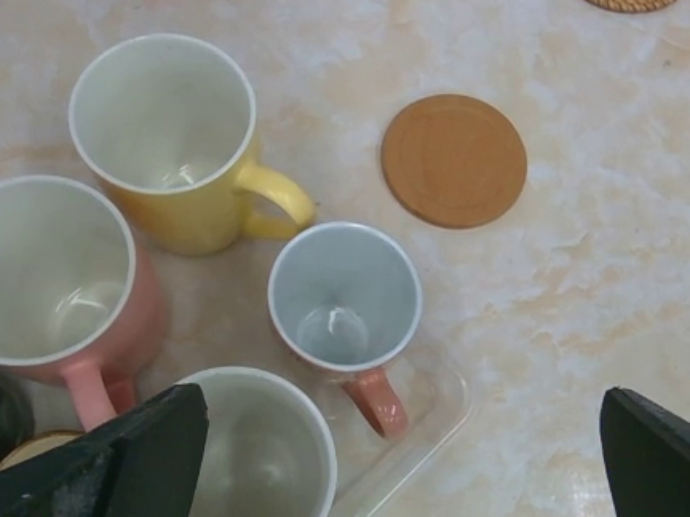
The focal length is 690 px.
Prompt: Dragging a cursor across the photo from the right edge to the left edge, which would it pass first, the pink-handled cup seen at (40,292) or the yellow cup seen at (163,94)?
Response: the yellow cup

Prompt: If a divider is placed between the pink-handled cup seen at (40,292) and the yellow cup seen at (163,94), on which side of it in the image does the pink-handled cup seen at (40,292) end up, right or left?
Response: left

